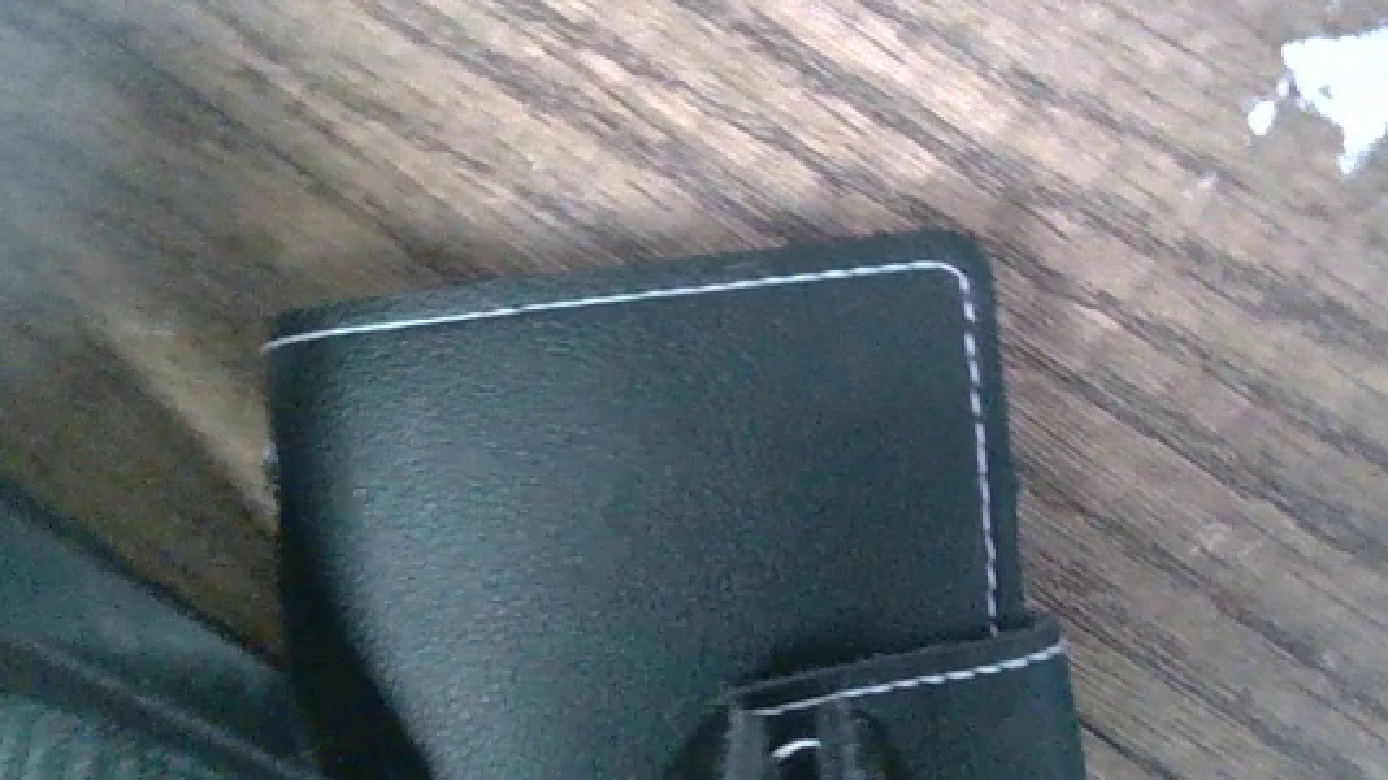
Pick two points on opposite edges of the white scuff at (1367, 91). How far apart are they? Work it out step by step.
Actual size ≈ 1.3 cm
Edge pixels: (1358, 34), (1377, 147)
Size in pixels = √((1377 - 1358)² + (147 - 34)²) = 115 px
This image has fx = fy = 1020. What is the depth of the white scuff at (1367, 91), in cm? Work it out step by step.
Distance = focal length · actual size / size in pixels = 1020 · 1.3 / 115 = 11.5 cm
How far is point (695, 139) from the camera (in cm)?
12.0
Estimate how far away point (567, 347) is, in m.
0.10
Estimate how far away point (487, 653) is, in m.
0.10
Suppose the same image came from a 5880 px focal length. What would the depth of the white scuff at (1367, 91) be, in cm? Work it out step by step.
Distance = focal length · actual size / size in pixels = 5880 · 1.3 / 115 = 66.5 cm
